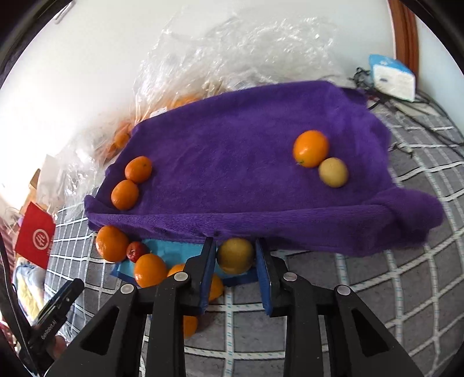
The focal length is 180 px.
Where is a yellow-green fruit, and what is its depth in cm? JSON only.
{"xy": [235, 255], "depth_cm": 10.3}
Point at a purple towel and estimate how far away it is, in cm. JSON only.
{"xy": [240, 156], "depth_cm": 19.2}
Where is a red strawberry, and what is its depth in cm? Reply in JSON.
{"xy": [136, 250], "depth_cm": 14.8}
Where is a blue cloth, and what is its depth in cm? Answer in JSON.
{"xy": [174, 252], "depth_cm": 15.5}
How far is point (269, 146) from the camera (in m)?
0.188
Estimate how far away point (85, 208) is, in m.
0.184
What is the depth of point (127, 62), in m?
0.273
